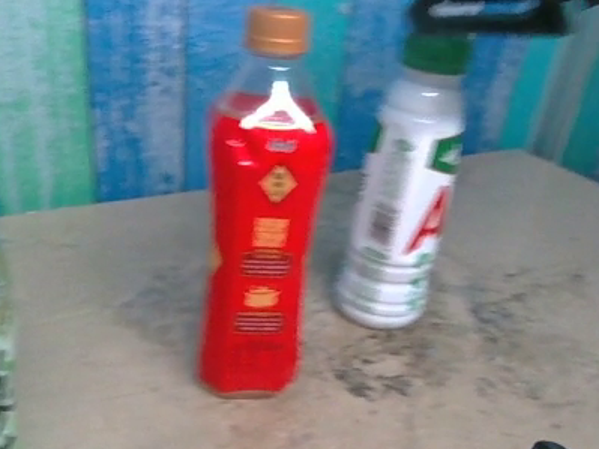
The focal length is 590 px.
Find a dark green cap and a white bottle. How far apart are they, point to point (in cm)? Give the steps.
Dark green cap: at (433, 54), depth ~ 34.1 cm
White bottle: at (413, 161), depth ~ 36.5 cm
Gap in the image plane ~ 5.8 cm
Depth gap = 36.5 - 34.1 = 2.4 cm
Total distance = sqrt(gap in the image plane**2 + depth gap**2) = sqrt(5.8**2 + 2.4**2) = 6.3 cm
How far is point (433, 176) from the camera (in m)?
0.370
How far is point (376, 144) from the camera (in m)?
0.379
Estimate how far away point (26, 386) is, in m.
0.356
